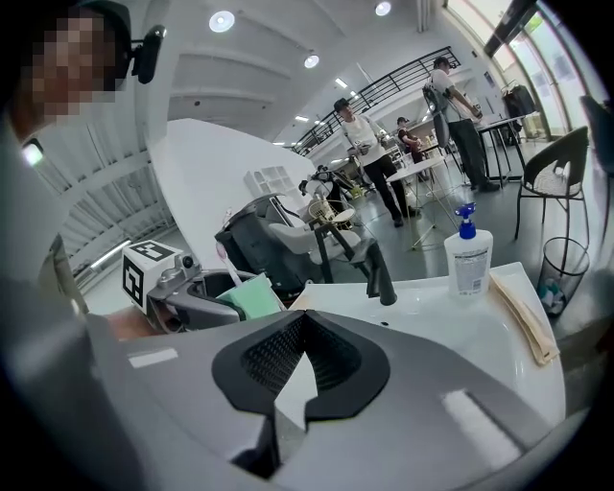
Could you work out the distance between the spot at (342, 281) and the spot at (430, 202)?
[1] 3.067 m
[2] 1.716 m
[2] 1.716 m
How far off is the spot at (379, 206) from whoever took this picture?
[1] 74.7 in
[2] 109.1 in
[2] 109.1 in
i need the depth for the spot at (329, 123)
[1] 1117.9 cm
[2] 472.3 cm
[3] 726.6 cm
[2] 472.3 cm
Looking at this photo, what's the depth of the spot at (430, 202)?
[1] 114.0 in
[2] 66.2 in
[2] 66.2 in
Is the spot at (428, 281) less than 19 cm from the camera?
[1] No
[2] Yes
[1] No
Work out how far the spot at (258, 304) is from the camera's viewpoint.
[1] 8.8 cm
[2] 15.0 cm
[2] 15.0 cm
